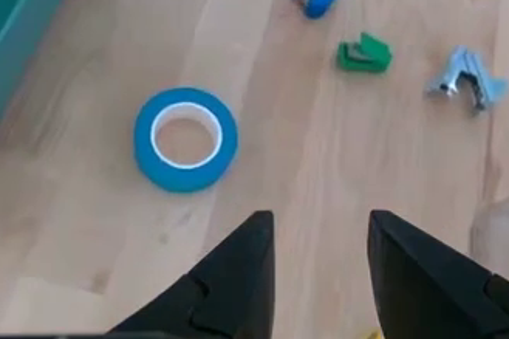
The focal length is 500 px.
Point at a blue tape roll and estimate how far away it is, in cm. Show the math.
Location: (181, 102)
Edge pixels: (133, 139), (237, 139)
Size in the image = 237 - 133 = 104 px
Real size: about 6.2 cm
Distance from the camera = focal length * real size / size in the image = 500 * 6.2 / 104 = 29.8 cm
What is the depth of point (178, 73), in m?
0.339
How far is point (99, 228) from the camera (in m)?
0.297
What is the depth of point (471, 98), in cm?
39.1
